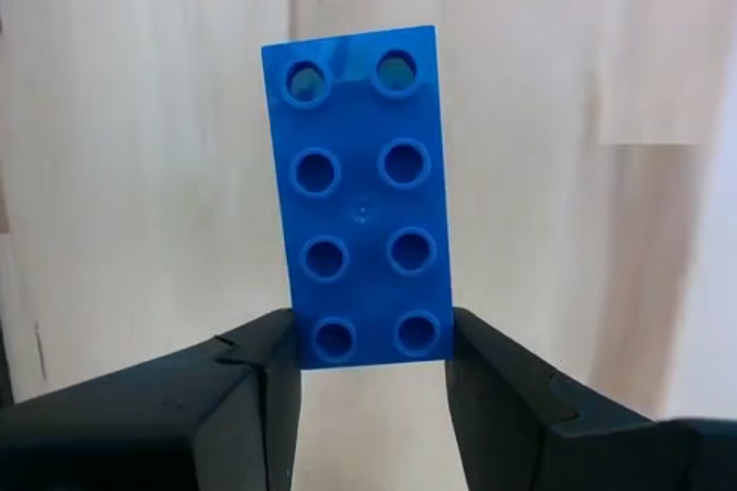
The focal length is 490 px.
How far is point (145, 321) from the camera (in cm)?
16.0
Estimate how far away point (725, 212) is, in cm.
15.4
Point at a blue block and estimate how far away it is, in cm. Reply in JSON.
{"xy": [351, 85], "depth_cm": 9.1}
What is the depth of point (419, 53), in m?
0.088
